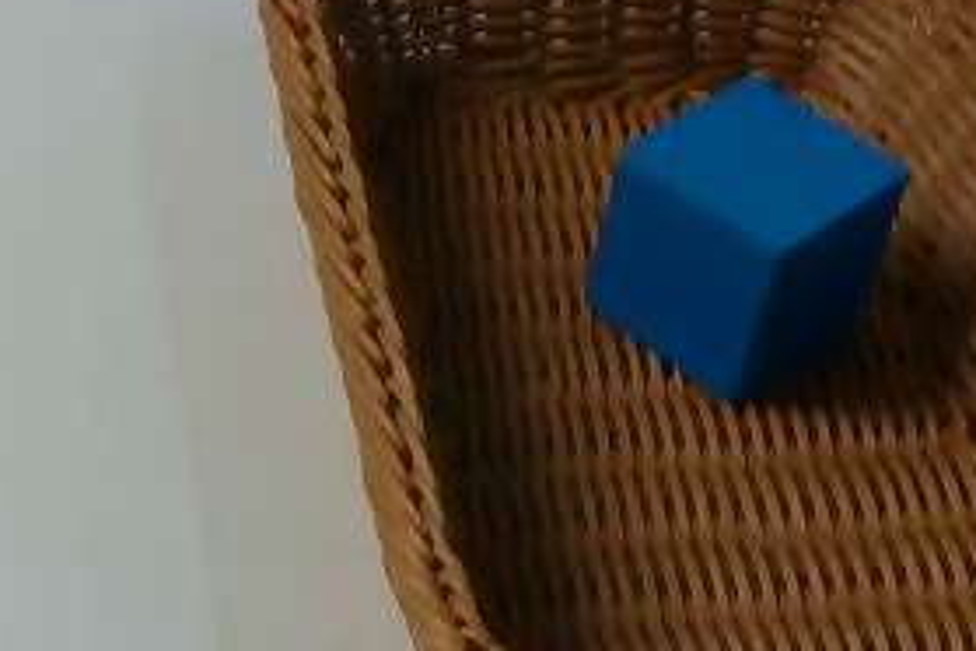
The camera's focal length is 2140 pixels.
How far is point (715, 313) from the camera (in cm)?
53.3
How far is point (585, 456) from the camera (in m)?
0.54
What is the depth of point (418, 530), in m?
0.44
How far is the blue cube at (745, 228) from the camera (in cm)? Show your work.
Real size ≈ 6.9 cm
Opposite edges: (665, 355), (817, 116)
Size in the image = √((817 - 665)² + (355 - 116)²) = 283 px
Depth = focal length × real size / size in the image = 2140 × 6.9 / 283 = 52.2 cm
